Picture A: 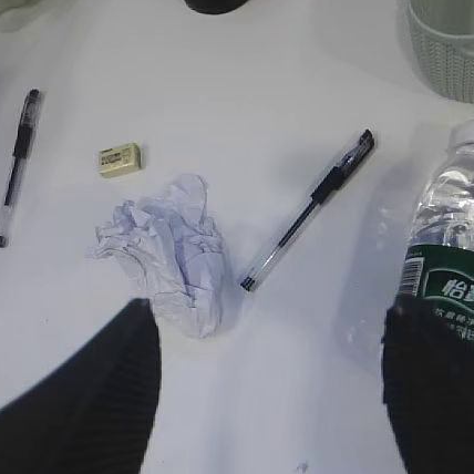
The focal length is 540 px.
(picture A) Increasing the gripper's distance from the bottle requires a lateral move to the left.
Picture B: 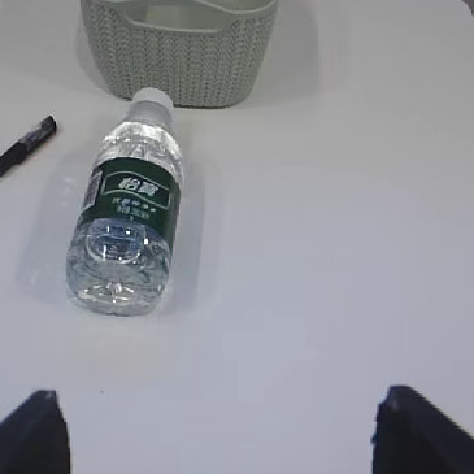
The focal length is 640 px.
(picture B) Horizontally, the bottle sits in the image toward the left.
